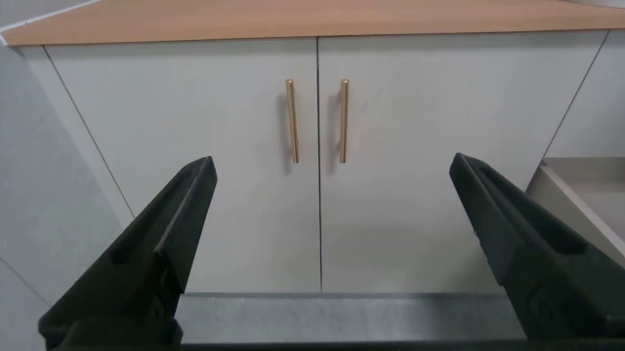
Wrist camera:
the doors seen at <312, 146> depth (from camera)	54.9 cm
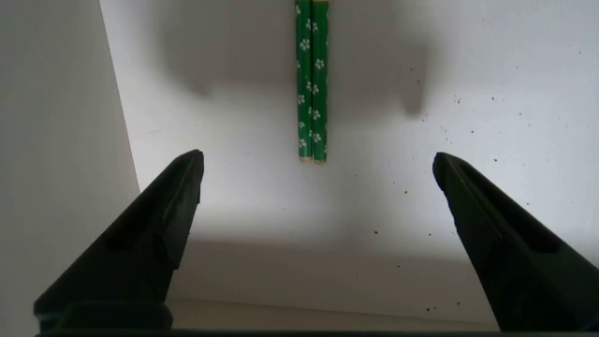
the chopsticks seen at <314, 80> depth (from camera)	14.5 cm
